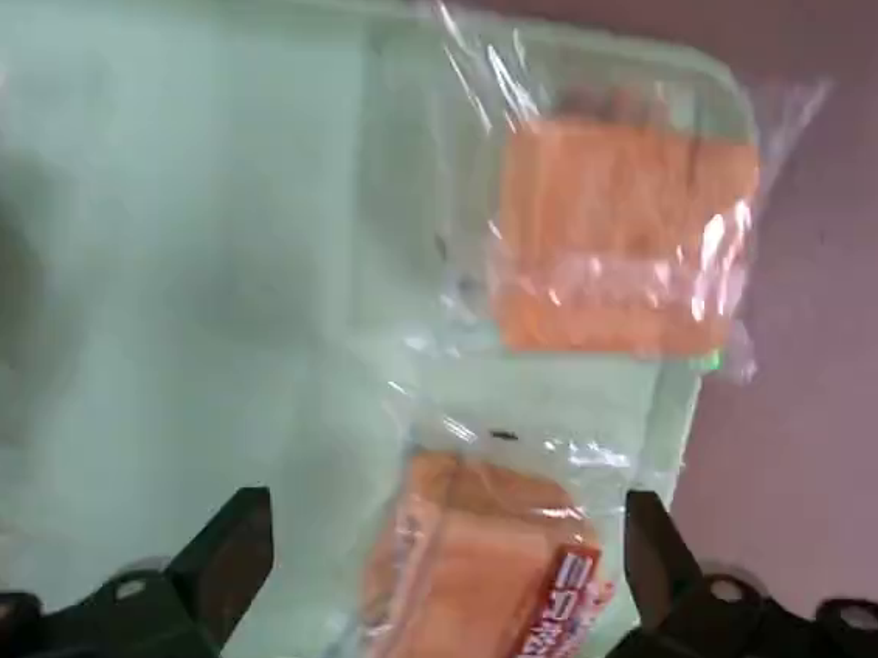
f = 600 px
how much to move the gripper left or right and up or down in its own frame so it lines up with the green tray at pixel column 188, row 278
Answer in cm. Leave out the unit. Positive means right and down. (-9.7, -5.2)
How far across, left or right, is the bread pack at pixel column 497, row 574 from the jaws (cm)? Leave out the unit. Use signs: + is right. +1.2
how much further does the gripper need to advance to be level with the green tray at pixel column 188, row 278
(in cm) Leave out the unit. 6.2
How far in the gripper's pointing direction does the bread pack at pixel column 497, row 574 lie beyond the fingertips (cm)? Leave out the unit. 6.6
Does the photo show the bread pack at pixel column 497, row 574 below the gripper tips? yes
